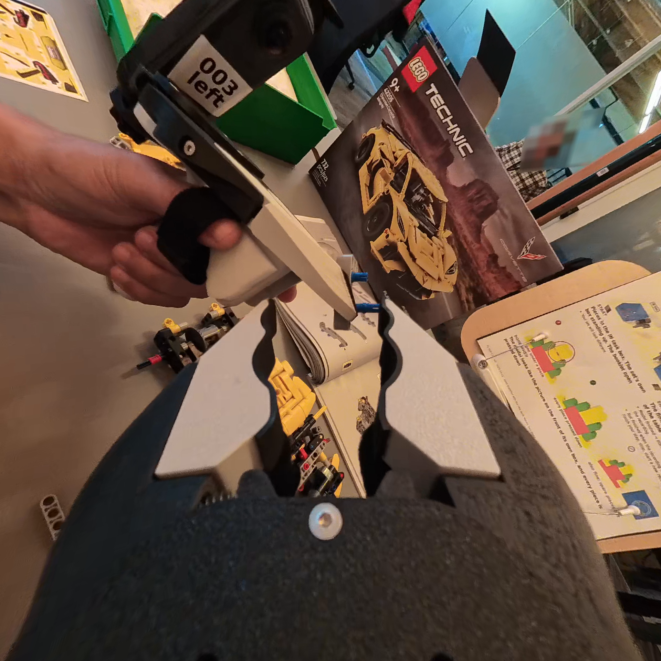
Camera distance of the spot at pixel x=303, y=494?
Around 275mm.
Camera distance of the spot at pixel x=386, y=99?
Around 438mm.
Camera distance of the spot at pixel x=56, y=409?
Around 194mm.
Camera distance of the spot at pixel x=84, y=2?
Around 348mm.
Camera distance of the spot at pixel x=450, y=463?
Around 63mm.
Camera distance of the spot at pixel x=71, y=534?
Around 52mm.
